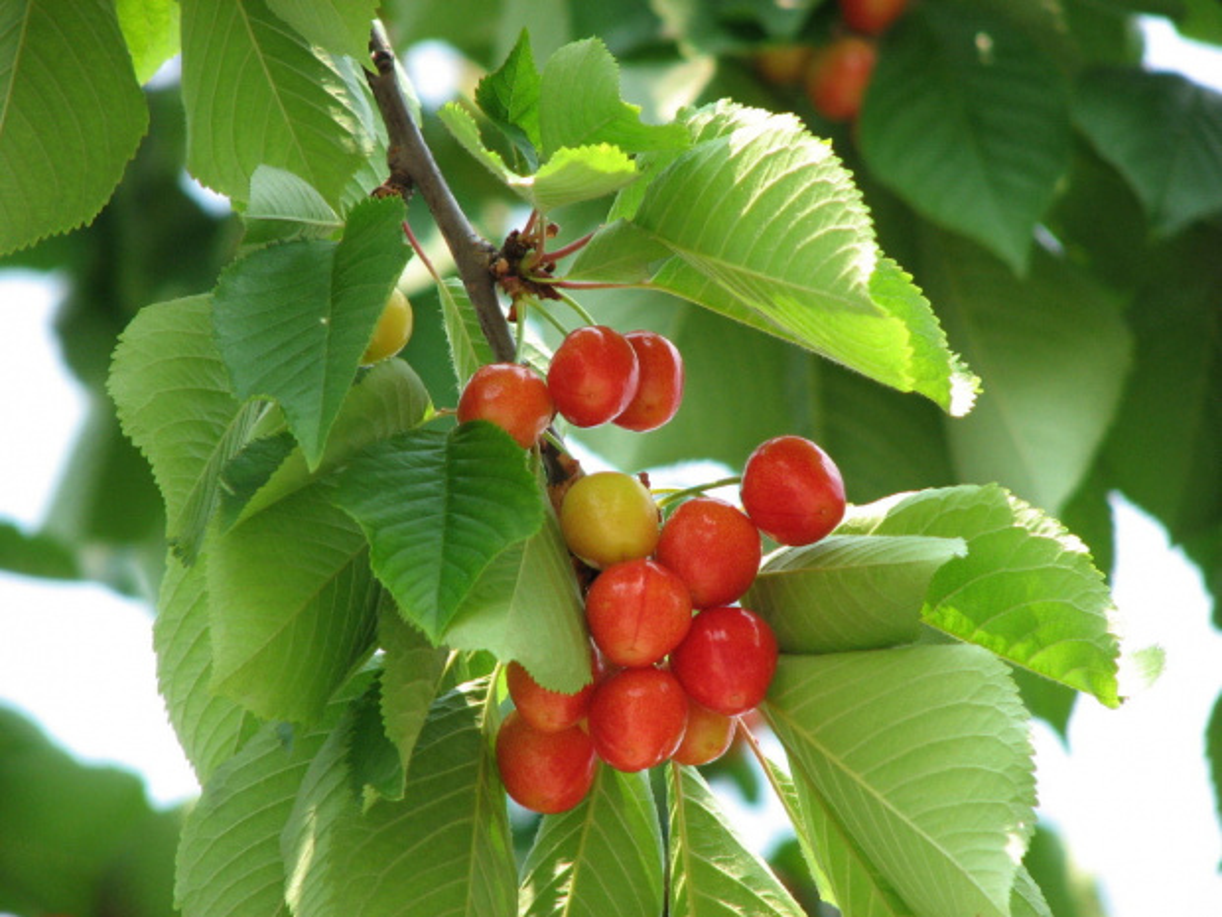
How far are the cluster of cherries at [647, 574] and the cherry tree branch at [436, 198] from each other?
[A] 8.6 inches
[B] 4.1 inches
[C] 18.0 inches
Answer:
[B] 4.1 inches
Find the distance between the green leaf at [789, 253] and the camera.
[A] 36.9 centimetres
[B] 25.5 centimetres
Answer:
[A] 36.9 centimetres
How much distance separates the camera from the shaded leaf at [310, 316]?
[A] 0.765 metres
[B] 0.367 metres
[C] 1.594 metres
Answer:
[B] 0.367 metres
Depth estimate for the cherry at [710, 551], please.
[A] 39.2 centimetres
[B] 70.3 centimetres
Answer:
[A] 39.2 centimetres
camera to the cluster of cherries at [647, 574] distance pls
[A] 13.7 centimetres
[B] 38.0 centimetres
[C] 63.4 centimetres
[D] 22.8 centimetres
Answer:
[B] 38.0 centimetres
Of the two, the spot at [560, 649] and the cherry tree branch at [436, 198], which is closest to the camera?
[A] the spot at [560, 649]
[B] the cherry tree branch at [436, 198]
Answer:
[A] the spot at [560, 649]
